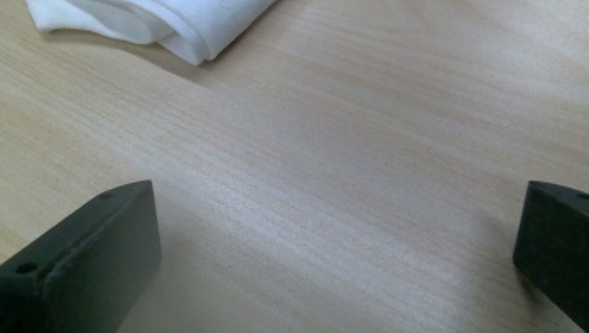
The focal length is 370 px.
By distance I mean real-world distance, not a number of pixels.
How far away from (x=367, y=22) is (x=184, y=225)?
0.097 m

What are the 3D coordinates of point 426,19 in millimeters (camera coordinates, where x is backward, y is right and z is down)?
(-136, 49, -55)

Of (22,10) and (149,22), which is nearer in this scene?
(149,22)

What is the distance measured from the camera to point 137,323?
9.0 centimetres

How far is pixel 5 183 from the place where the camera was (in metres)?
0.110

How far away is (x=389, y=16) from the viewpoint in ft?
0.452

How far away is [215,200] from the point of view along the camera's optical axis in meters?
0.105

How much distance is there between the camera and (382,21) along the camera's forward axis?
0.137 meters

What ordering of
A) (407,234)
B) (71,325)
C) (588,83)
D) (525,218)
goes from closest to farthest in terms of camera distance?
1. (71,325)
2. (525,218)
3. (407,234)
4. (588,83)

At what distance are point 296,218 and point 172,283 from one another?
36 mm

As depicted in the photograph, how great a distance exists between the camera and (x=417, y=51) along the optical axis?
129 mm

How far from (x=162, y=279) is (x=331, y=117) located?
0.068m

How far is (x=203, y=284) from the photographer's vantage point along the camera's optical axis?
0.094 m

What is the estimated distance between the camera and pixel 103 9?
0.127 metres

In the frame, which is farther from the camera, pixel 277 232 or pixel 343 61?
pixel 343 61

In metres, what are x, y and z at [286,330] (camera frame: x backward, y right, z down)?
(-0.089, -0.002, 0.040)

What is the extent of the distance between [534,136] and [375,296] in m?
0.072
